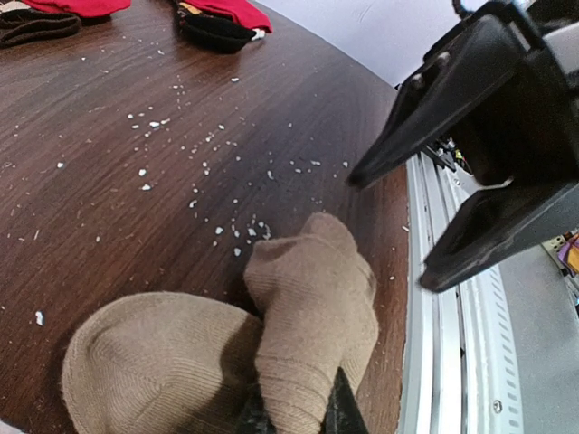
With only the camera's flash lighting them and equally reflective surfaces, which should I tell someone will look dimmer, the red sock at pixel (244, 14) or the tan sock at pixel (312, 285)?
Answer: The red sock
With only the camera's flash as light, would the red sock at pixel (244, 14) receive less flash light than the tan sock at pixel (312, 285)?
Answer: Yes
